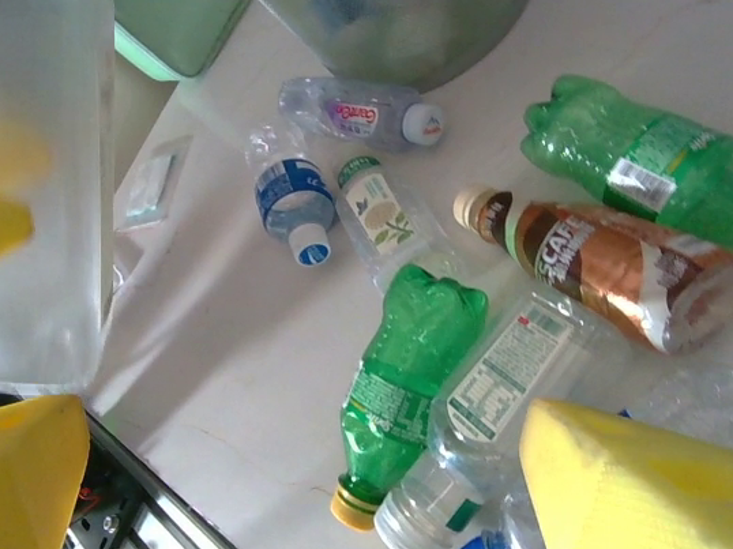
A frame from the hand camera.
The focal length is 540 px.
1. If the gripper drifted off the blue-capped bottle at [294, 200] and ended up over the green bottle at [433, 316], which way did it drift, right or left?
right
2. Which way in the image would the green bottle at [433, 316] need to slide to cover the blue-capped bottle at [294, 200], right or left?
left
